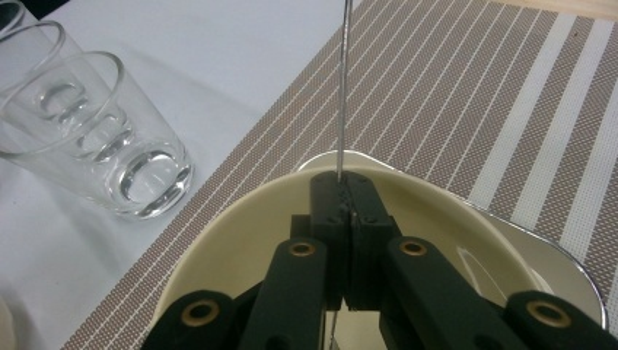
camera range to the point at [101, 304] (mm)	188
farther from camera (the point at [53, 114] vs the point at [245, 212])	point at [53, 114]
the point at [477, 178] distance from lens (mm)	180
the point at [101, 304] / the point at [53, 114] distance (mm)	117
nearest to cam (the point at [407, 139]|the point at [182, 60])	point at [407, 139]
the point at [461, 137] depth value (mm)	196
